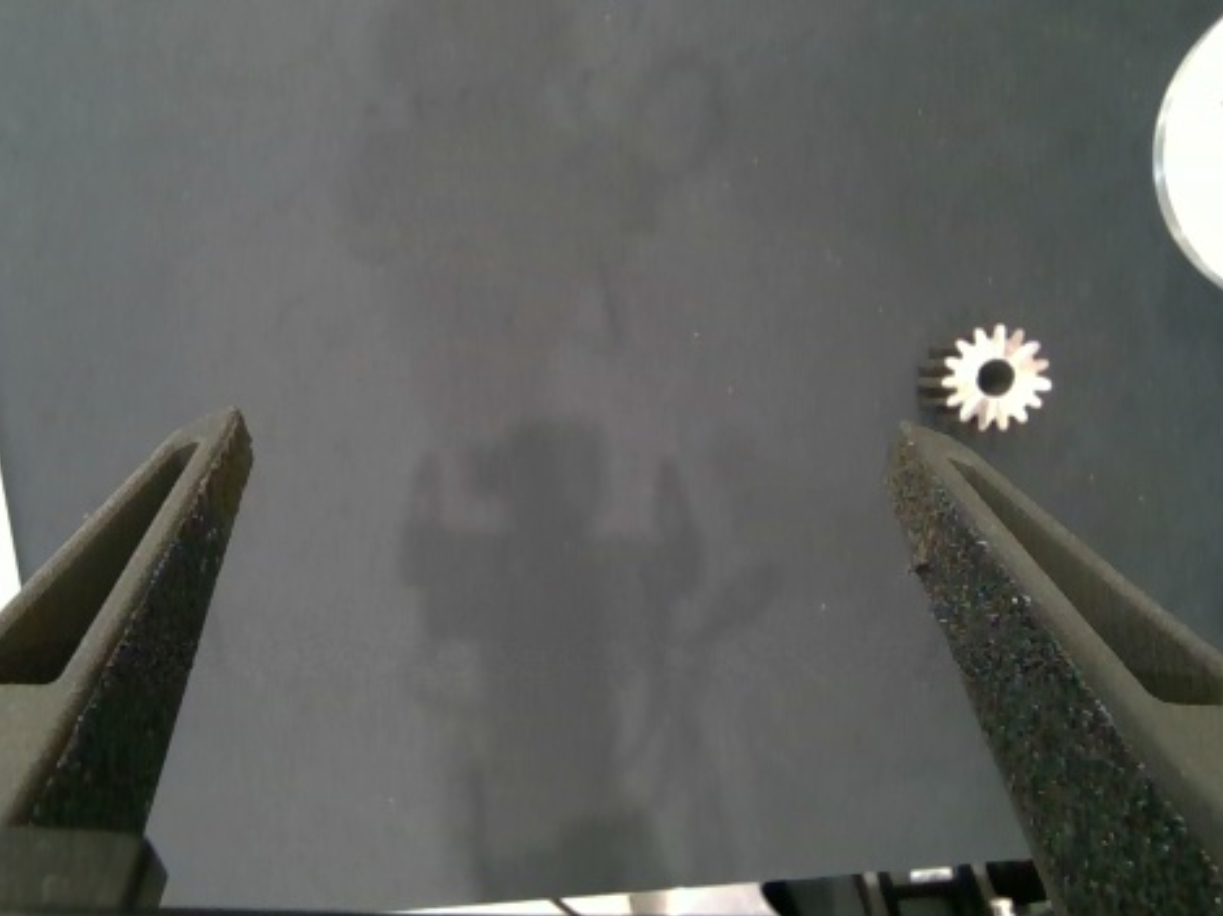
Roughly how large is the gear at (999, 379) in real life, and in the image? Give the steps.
Physical span: about 4.6 cm
Edge pixels: (934, 349), (1038, 397)
Span in the image = sqrt((1038 - 934)^2 + (397 - 349)^2) = 115 px
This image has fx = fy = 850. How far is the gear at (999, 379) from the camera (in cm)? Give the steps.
Depth = focal length * physical span / span in the image = 850 * 4.6 / 115 = 34.0 cm
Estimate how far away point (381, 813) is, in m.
0.398
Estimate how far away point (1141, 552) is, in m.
0.365
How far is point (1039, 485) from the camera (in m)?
0.366
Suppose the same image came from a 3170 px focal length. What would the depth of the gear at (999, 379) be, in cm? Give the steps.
Depth = focal length * physical span / span in the image = 3170 * 4.6 / 115 = 126.8 cm
